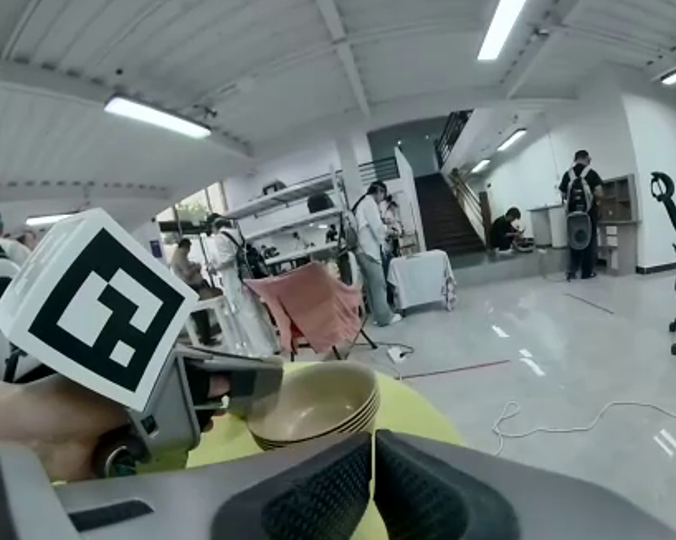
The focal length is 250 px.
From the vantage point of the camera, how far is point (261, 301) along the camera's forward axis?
2670 millimetres

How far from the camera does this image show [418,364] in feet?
5.53

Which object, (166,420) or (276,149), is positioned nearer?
(166,420)

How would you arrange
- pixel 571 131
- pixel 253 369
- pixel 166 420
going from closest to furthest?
pixel 166 420 < pixel 253 369 < pixel 571 131

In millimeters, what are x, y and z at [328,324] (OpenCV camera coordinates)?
(-72, 371, 1695)

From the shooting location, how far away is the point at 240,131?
345.2cm

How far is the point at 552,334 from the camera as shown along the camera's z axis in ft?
4.86

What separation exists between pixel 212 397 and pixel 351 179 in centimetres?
390.9

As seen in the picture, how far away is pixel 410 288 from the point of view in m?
2.75

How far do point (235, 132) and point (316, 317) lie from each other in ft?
10.56

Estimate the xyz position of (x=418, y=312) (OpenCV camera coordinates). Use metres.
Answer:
(0.970, 0.507, 2.875)

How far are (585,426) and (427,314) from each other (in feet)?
6.84

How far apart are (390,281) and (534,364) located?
175.8 cm

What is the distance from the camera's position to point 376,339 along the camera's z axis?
2.38m

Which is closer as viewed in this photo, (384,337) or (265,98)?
(384,337)

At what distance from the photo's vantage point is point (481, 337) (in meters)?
1.80

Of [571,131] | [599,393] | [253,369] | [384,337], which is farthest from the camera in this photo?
[571,131]

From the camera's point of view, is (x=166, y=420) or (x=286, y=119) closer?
(x=166, y=420)

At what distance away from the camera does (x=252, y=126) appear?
3421mm

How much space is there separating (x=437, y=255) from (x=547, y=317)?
1.31 metres

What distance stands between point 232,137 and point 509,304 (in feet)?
14.25

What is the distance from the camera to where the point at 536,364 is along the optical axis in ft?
4.00

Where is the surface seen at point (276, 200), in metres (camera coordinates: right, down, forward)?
(-0.916, -1.041, 3.762)
